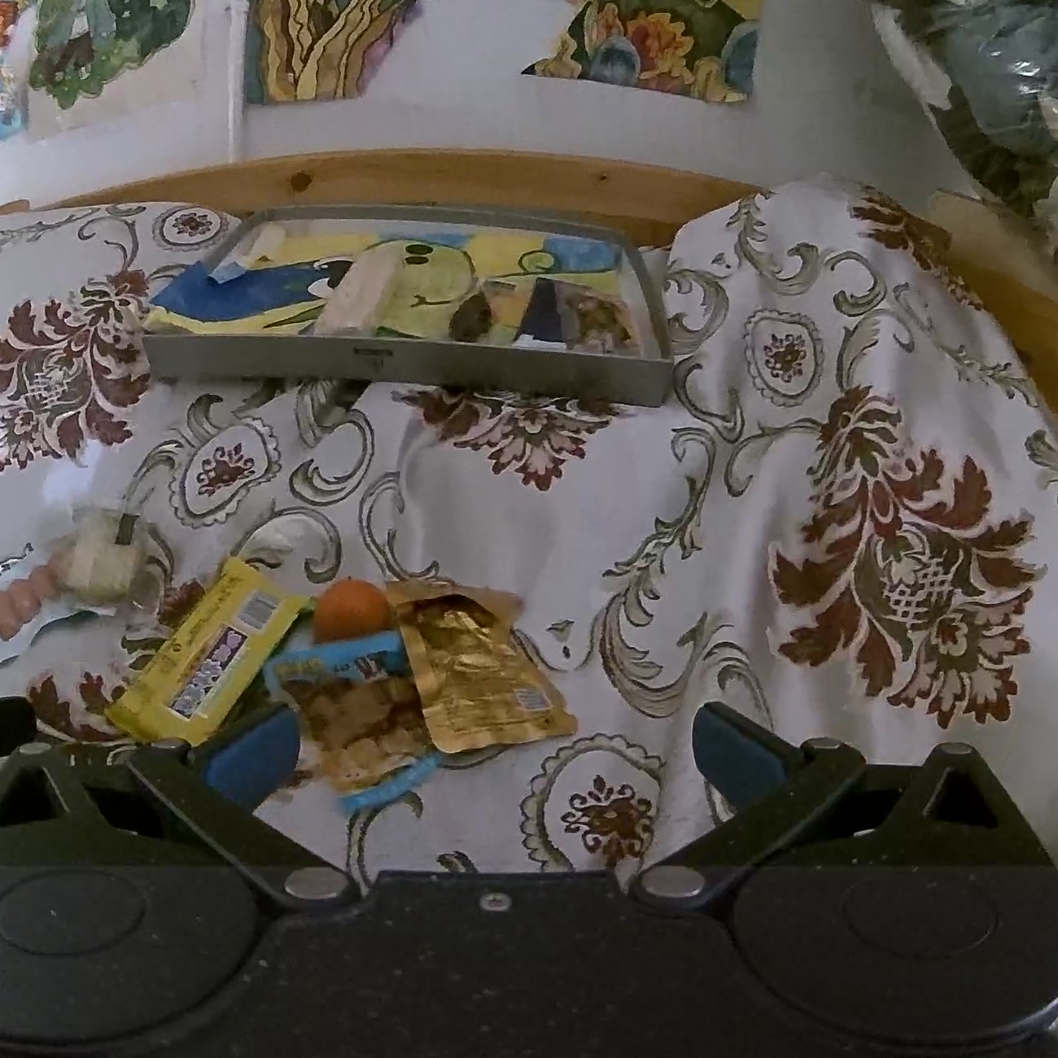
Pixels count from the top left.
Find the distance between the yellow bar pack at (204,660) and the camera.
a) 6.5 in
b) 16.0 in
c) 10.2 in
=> c
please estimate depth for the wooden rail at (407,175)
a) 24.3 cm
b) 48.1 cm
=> b
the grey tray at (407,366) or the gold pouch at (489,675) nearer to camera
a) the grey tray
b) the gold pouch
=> b
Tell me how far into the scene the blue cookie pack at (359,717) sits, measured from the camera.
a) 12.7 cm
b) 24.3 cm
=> b
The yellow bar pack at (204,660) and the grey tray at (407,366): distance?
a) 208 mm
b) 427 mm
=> a
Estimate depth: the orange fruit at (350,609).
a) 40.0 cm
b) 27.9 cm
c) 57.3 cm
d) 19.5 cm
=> b
